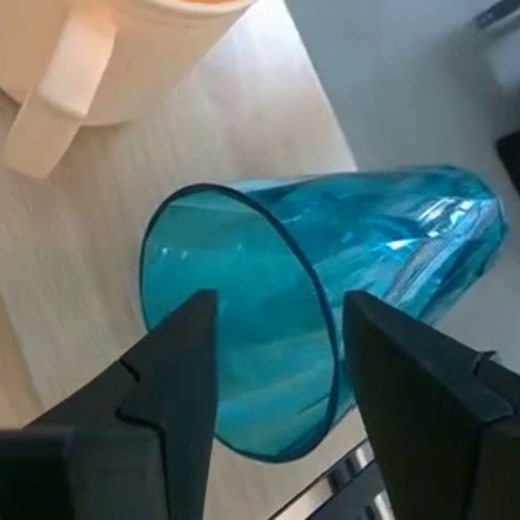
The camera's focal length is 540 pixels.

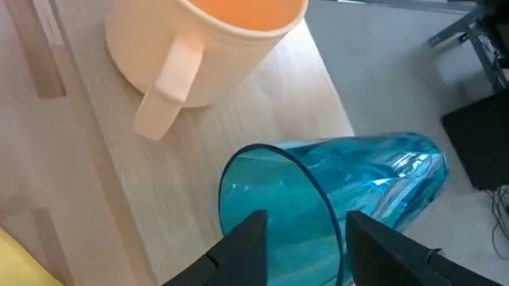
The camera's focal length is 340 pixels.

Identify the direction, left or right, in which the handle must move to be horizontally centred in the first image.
right

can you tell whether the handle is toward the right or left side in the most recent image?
left

